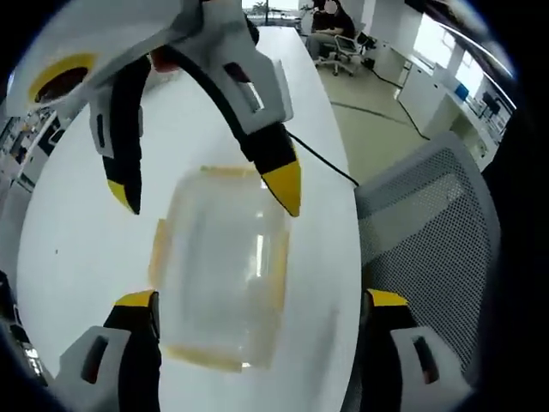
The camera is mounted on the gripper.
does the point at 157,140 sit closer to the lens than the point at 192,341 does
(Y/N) N
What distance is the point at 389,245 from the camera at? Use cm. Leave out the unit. 20.9
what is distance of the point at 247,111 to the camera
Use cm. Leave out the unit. 7.7
